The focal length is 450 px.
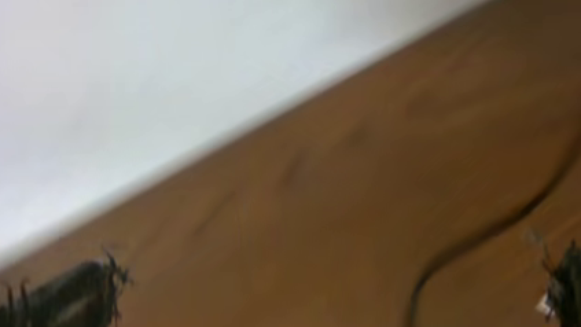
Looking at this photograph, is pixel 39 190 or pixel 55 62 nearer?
pixel 55 62

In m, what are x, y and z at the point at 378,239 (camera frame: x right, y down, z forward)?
(0.084, 0.072, 0.423)

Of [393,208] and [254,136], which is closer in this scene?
[393,208]

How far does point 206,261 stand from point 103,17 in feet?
0.92

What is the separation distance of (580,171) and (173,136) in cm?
43.3

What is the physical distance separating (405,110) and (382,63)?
2.57 inches

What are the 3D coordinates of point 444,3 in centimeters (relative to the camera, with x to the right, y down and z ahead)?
(15.9, -16.5, 43.9)

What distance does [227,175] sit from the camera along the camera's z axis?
54.0 centimetres

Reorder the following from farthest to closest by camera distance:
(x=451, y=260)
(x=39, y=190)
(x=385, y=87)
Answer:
(x=39, y=190)
(x=385, y=87)
(x=451, y=260)

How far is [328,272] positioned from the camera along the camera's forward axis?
43.9cm

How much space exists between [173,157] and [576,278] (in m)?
0.55

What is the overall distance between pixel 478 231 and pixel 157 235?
37.7cm

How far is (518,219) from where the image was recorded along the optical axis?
14.40 inches

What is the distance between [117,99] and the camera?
0.47 m

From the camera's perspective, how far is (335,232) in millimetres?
448

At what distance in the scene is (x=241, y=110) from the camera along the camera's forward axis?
0.54 m

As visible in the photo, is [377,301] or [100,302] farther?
[377,301]

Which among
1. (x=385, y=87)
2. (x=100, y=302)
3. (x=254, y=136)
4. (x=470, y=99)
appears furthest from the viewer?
(x=254, y=136)

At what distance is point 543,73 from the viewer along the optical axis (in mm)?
387

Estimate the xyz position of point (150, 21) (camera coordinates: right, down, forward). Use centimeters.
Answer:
(-12.1, -12.3, 38.5)

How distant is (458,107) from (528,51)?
0.08 m

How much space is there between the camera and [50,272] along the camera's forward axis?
25.50 inches

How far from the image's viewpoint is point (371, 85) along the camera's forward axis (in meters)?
0.47
